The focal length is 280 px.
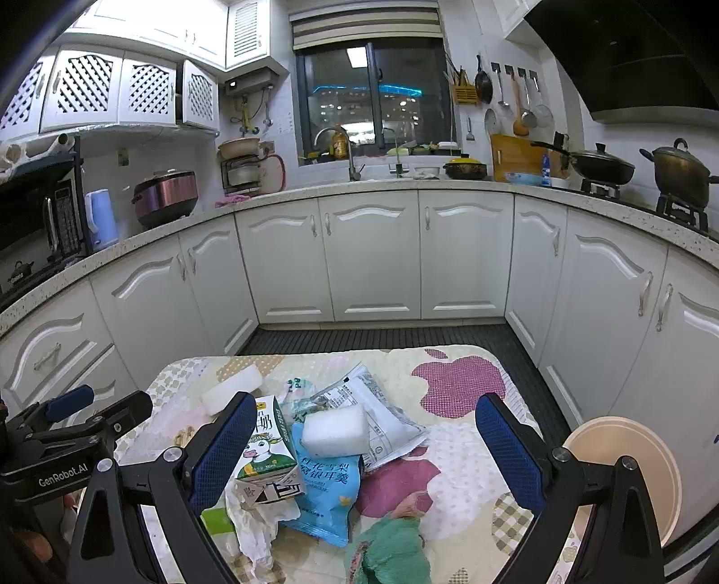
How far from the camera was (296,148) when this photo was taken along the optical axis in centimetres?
155.2

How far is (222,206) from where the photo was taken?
1131 mm

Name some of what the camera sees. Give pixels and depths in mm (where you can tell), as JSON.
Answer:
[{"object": "blue snack bag", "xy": [326, 490], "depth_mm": 196}, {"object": "beige bin", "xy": [615, 440]}, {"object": "white sponge", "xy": [334, 429], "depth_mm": 235}]

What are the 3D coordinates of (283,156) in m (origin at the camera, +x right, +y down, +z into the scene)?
(-0.528, -1.090, 1.583)

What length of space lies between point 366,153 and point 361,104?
15.38 inches

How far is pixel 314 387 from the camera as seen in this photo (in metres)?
0.34

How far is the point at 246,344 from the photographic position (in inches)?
56.68

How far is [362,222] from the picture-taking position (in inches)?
48.46

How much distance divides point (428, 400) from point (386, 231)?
3.408 ft

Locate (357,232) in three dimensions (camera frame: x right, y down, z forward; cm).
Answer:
(-2.3, -40.3, 125.5)

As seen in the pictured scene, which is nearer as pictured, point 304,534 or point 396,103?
point 304,534

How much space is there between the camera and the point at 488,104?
1171mm

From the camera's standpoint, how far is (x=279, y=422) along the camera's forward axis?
0.737 feet

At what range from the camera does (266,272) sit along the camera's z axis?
139.9cm

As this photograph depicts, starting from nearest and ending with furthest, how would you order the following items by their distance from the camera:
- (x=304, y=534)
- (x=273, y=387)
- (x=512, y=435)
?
(x=512, y=435) → (x=304, y=534) → (x=273, y=387)

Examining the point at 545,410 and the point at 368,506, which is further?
the point at 545,410

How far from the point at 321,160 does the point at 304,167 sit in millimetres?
126

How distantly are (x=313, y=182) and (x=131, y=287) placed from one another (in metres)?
1.34
